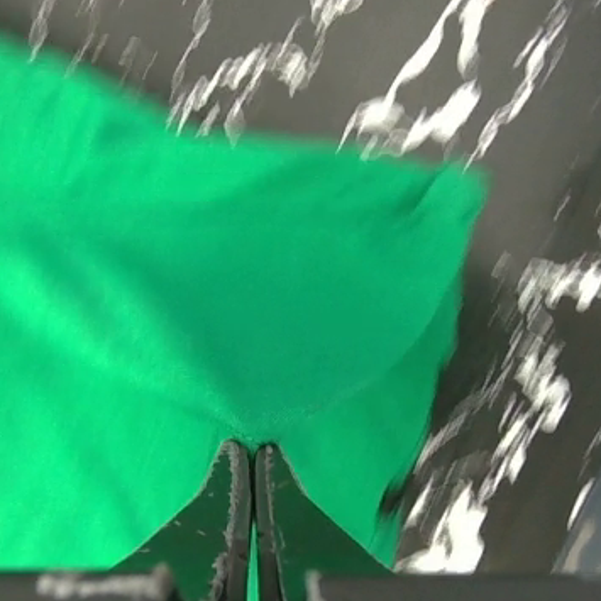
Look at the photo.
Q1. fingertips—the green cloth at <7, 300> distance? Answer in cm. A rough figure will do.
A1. ~18 centimetres

